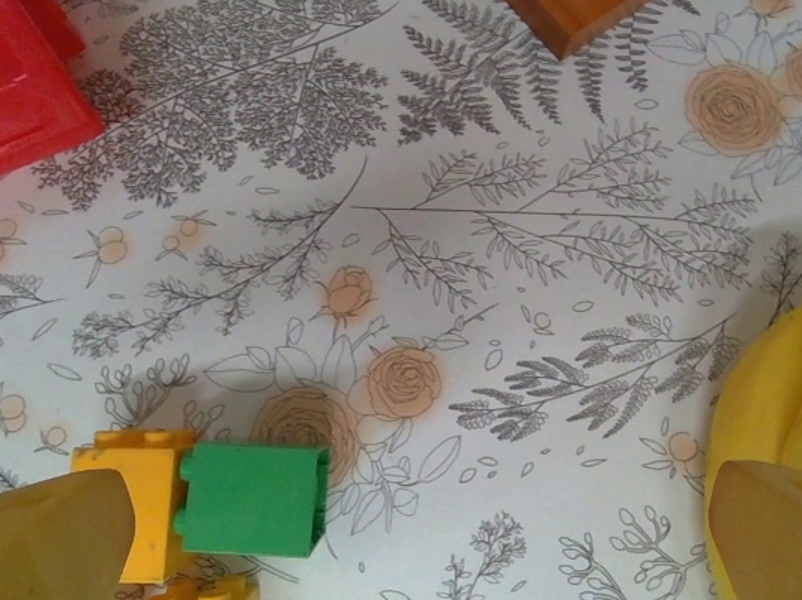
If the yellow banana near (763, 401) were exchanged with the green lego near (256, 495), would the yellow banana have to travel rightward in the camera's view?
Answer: No.
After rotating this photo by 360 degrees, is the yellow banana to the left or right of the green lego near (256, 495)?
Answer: Right.
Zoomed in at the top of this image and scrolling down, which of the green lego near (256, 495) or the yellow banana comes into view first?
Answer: The yellow banana.
